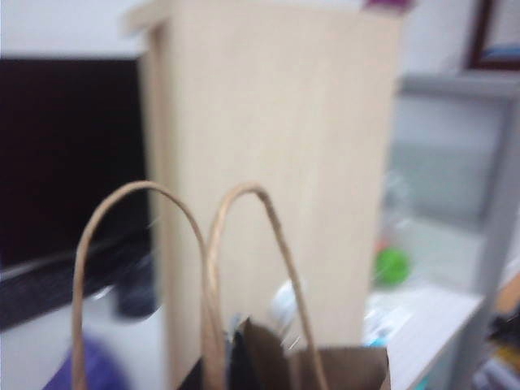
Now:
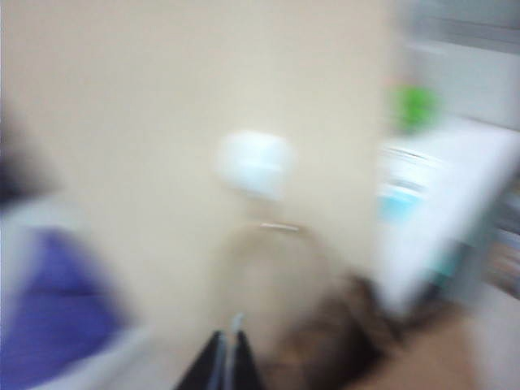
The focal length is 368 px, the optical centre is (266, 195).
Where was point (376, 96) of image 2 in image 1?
[359, 266]
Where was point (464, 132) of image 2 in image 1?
[431, 291]
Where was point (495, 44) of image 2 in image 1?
[450, 224]
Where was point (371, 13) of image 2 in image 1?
[357, 222]
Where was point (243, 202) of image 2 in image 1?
[278, 324]
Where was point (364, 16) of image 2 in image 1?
[353, 224]
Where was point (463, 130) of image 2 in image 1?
[430, 289]
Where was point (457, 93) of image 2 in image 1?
[424, 258]
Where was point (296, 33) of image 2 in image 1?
[318, 232]
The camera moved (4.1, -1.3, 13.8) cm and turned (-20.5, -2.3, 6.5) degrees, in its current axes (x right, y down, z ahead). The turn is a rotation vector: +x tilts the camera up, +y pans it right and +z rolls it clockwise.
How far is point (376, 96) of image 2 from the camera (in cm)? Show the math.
Same point in image 1: (359, 266)
Lens distortion: small
Corrected for the turn = (359, 266) rotated by (20.5, 2.3, -6.5) degrees = (375, 121)
Parallax in y = 121 − 96 = 25 px
Pixels from centre = 121 − 195 = -74 px
Depth = (focal length × move down − pixels from centre × move ahead) / parallax = (368 × (-1.3) − (-74) × 13.8) / 25 = (-478.4 − (-1021.2)) / 25 = 542.8 / 25 = 21.7 cm
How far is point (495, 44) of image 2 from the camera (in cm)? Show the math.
Same point in image 1: (450, 224)
Lens distortion: small
Corrected for the turn = (450, 224) rotated by (20.5, 2.3, -6.5) degrees = (473, 65)
Parallax in x = 473 − 495 = -22 px
Pixels from centre = 473 − 266 = 207 px
Depth = (focal length × move right − pixels from centre × move ahead) / parallax = (368 × 4.1 − 207 × 13.8) / (-22) = (1508.8 − 2856.6) / (-22) = -1347.8 / (-22) = 61.3 cm
